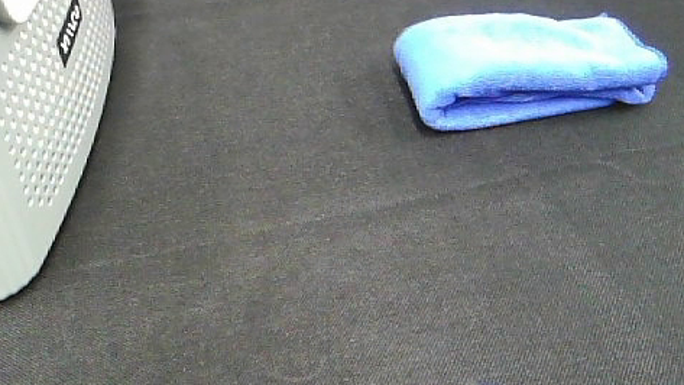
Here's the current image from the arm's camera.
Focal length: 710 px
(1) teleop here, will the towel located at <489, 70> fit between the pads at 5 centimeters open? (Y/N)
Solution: N.
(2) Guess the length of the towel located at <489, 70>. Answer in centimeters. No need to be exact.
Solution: 17 centimeters.
